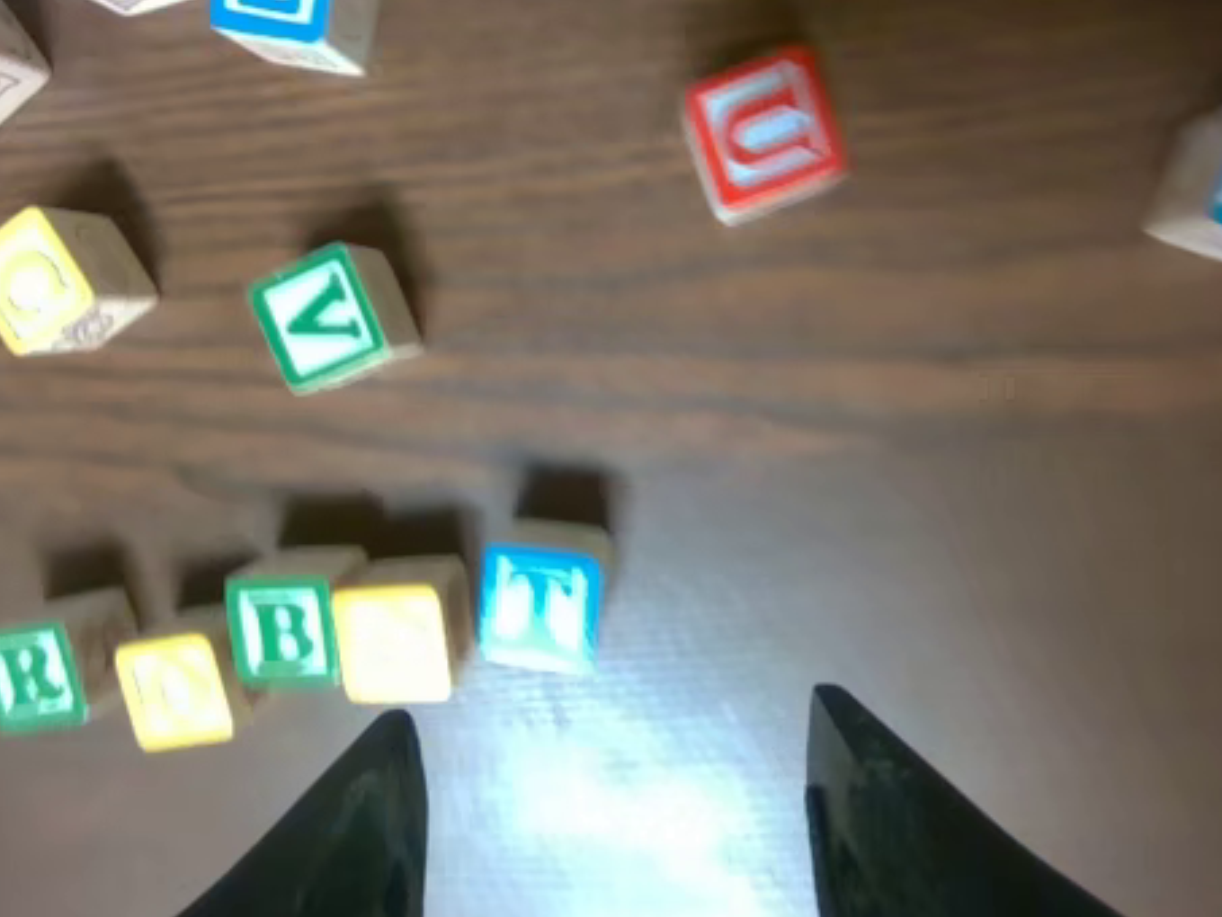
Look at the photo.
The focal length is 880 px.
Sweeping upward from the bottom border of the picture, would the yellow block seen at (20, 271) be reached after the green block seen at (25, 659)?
yes
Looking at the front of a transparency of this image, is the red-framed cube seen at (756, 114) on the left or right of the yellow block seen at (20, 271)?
right
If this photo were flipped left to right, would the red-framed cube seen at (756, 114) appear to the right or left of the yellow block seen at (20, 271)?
left
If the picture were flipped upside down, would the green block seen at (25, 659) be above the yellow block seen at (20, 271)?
yes
